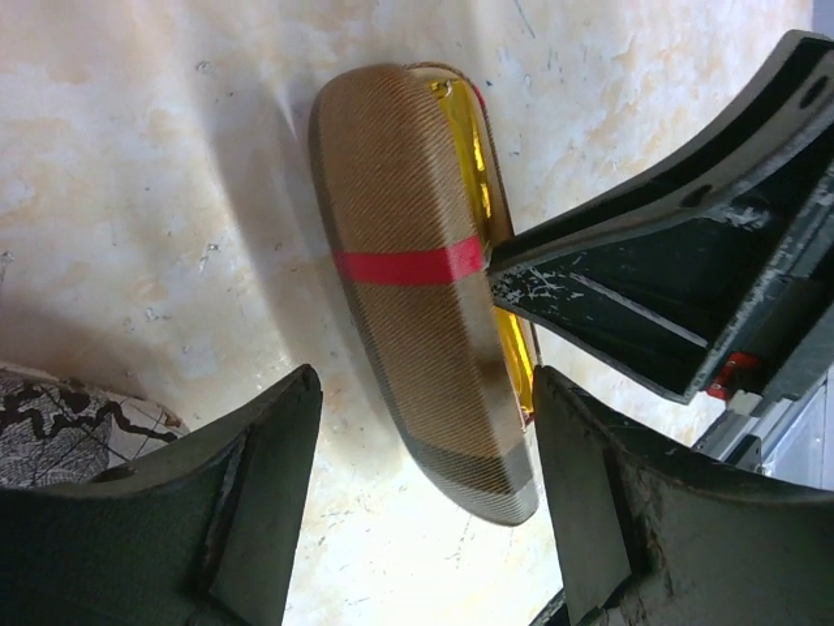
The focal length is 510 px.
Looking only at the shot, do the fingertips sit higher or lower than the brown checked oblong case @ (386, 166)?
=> Lower
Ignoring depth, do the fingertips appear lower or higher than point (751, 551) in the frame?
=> Higher
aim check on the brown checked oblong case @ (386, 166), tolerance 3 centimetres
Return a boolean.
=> False
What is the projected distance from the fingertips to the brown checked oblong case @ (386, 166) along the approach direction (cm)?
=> 3.4 centimetres
